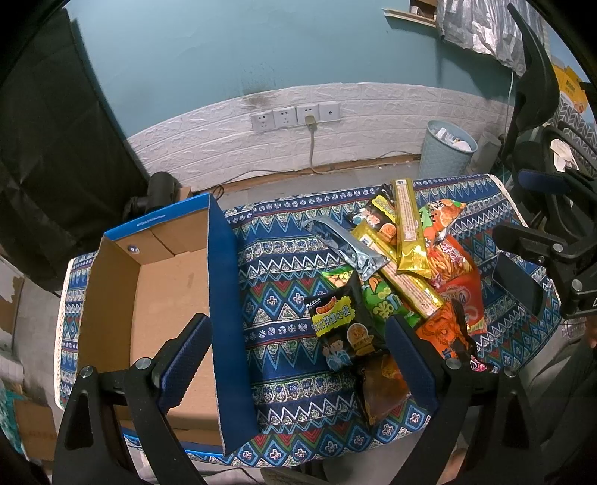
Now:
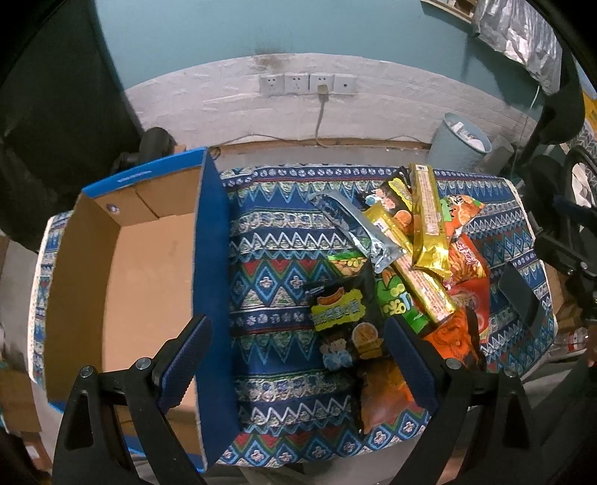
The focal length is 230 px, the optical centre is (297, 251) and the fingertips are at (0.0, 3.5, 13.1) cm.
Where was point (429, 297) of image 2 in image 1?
[416, 296]
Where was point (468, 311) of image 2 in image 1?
[455, 303]
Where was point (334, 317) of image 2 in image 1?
[330, 322]
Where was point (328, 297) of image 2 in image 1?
[324, 306]
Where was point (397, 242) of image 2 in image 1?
[381, 252]
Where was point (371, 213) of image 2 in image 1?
[357, 231]
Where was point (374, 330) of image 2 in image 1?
[364, 329]
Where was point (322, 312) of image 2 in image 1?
[320, 320]
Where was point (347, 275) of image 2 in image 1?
[339, 286]
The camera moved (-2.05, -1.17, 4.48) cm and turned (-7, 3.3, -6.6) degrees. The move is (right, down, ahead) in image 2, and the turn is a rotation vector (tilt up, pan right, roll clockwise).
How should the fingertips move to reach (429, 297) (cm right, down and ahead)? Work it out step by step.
Match in image 1: (416, 296)
Lens distortion: too large to triangulate
Depth ≈ 22.5 cm
Right of the camera ≈ 14.9 cm
Down from the camera ≈ 5.2 cm
From the fingertips = (right, down, depth) − fingertips = (14.9, 5.2, 22.5) − (0.0, 3.5, 13.1) = (14.9, 1.7, 9.4) cm
Between the fingers? no
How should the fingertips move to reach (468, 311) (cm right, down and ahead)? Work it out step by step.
Match in image 1: (455, 303)
Lens distortion: too large to triangulate
Depth ≈ 19.6 cm
Right of the camera ≈ 19.1 cm
Down from the camera ≈ 6.6 cm
From the fingertips = (right, down, depth) − fingertips = (19.1, 6.6, 19.6) − (0.0, 3.5, 13.1) = (19.1, 3.1, 6.5) cm
Between the fingers? no
